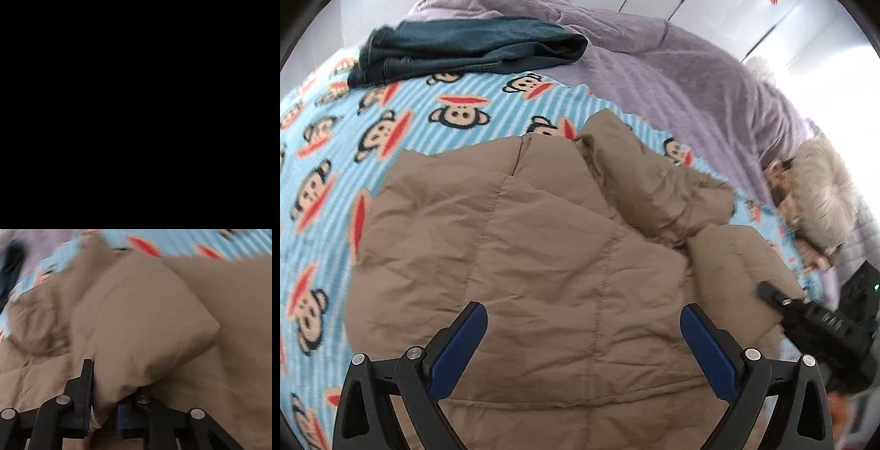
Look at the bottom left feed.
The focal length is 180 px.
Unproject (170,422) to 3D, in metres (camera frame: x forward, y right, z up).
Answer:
(0.070, 0.016, -0.035)

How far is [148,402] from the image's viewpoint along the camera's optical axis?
0.274 ft

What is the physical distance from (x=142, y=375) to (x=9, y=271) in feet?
1.81

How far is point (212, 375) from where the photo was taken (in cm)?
12.8

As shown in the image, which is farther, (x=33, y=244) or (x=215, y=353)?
(x=33, y=244)

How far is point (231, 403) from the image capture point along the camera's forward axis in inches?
5.00

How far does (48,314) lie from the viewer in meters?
0.21

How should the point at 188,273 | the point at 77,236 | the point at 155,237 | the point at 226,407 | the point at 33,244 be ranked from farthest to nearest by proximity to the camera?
1. the point at 33,244
2. the point at 77,236
3. the point at 155,237
4. the point at 188,273
5. the point at 226,407

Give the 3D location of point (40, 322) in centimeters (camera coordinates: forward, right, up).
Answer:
(21.5, -12.6, 2.1)

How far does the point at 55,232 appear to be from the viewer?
348mm

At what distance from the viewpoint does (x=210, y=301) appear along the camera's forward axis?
14.5 centimetres

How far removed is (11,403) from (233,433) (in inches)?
10.78

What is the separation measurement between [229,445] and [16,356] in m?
0.29

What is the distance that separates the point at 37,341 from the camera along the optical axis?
21.4 centimetres

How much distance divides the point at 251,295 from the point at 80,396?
15.5cm

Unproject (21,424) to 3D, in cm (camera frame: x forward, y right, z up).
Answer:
(6.1, -4.8, -4.0)

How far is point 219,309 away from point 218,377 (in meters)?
0.06

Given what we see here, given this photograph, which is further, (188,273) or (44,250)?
(44,250)

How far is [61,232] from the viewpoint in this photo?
334 millimetres

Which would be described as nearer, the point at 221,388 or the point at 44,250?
the point at 221,388

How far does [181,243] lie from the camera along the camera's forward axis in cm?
20.0

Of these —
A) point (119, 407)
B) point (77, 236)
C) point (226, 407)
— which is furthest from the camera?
point (77, 236)

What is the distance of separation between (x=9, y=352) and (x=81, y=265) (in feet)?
0.65
